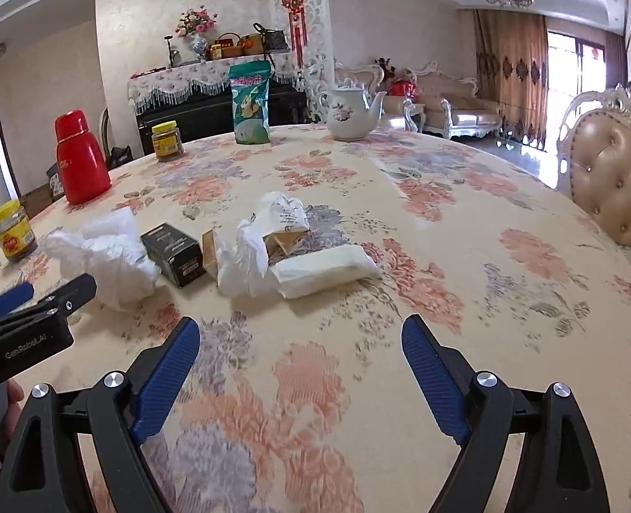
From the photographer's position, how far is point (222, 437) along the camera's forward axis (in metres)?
0.153

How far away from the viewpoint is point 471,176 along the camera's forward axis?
501 mm

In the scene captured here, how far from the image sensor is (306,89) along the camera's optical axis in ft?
8.006

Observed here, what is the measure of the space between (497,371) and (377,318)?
0.111m

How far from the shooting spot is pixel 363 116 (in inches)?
26.53

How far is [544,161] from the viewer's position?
3301mm

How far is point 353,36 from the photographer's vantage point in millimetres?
2865

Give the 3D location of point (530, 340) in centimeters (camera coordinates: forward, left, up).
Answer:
(19.1, -18.7, -7.4)

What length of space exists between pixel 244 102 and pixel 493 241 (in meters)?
0.706

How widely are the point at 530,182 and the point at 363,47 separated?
140.97 inches

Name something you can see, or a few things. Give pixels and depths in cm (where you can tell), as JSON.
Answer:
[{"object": "crumpled white plastic bag", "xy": [108, 254], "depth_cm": 21.3}, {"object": "floral tablecloth", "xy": [394, 217], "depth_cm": 37.4}, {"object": "tan carton", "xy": [209, 254], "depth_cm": 27.1}, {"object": "small black box", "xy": [173, 254], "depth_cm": 26.0}, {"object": "padded chair", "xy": [619, 179]}, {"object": "flat white tissue pack", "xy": [323, 269], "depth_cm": 25.4}]

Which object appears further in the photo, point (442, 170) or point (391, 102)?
point (391, 102)

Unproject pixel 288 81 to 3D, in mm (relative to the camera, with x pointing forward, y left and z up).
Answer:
(2428, 252, 1691)

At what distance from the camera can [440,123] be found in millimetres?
3293

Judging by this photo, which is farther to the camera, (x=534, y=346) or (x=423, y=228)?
(x=423, y=228)

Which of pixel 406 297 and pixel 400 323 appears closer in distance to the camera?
pixel 400 323

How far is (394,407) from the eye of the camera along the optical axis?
0.551 feet

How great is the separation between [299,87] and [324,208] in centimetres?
259.5
